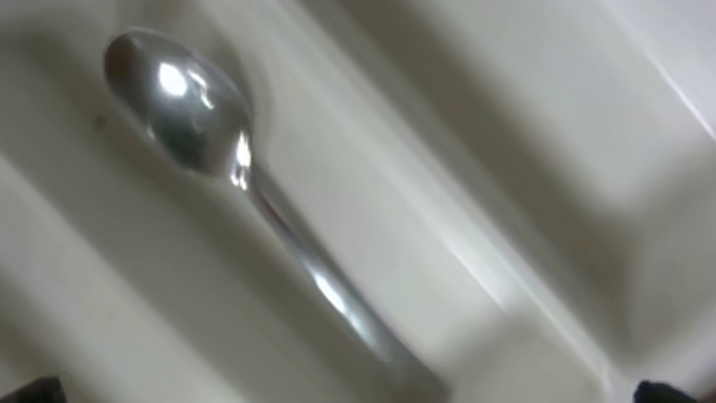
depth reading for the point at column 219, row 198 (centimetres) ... 23.6
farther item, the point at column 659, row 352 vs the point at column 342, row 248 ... point at column 342, row 248
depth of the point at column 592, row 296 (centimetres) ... 21.2
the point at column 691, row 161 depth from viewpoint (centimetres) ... 22.3
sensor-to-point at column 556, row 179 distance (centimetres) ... 23.0
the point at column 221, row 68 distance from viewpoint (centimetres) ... 22.8
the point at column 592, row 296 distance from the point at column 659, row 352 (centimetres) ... 2.9
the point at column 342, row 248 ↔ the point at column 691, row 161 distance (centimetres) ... 14.0
